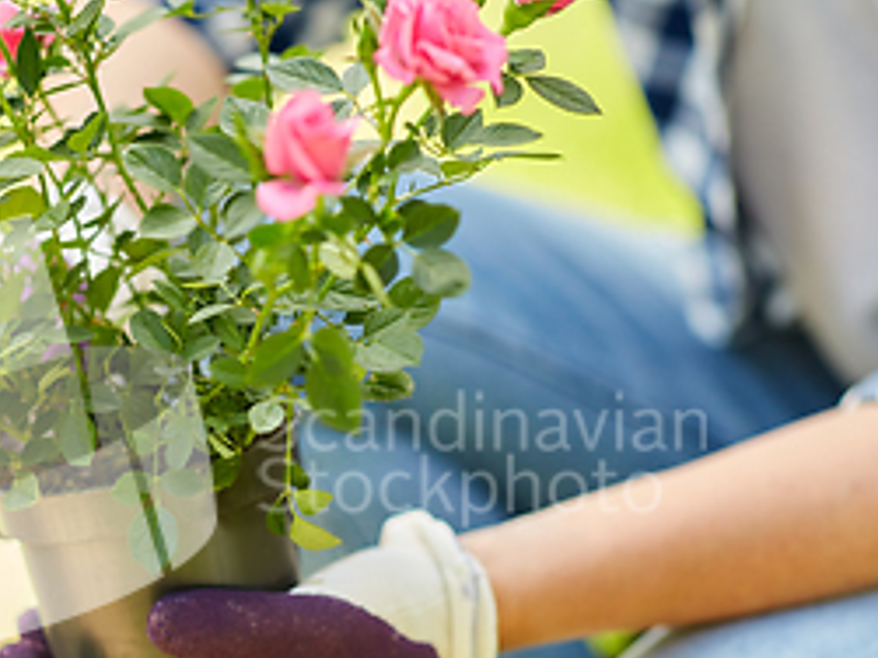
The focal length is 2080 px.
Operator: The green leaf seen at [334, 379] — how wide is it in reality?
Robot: 1.8 cm.
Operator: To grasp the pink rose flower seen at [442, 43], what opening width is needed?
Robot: 4.5 cm.
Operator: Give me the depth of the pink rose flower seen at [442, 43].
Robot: 68.2 cm.
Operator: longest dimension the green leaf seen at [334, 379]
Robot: 3.6 cm.
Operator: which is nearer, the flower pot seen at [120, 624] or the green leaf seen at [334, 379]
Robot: The green leaf.
